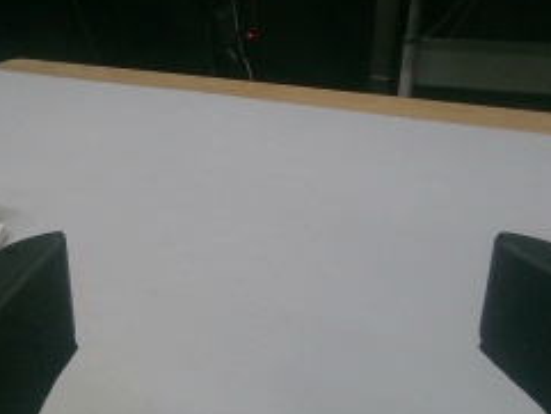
So how far away from us is the point at (5, 264) in this picture in cm?
7.6cm.
Which one is farther, camera-wise: the point at (26, 10) or the point at (76, 58)?
The point at (76, 58).
Find how much deeper the point at (156, 30) is than the point at (504, 346) in this image. (in cm)
152.1cm.
Answer this for the image: the point at (517, 163) closer to the camera than the point at (174, 325)?
No.
Please compute the straight-line distance between the point at (156, 30) and the point at (5, 264). (in cm)
168.4cm.
The point at (174, 325) and the point at (517, 163): distance in cm?
27.3cm.
